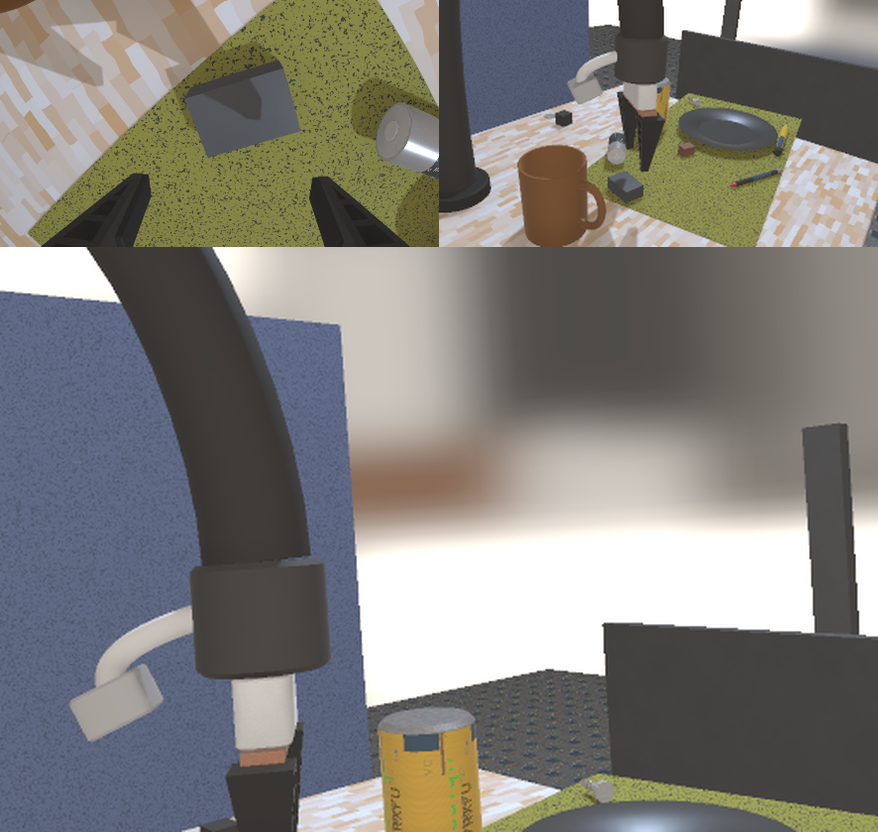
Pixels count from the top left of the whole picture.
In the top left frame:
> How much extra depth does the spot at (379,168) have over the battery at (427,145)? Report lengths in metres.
~0.043 m
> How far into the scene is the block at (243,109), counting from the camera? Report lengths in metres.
~0.151 m
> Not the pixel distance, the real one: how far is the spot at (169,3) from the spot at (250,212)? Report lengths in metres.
~0.133 m
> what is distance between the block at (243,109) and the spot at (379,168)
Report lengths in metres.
~0.099 m
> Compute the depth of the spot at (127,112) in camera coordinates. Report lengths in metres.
~0.178 m
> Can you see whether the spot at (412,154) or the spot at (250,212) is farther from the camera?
the spot at (250,212)
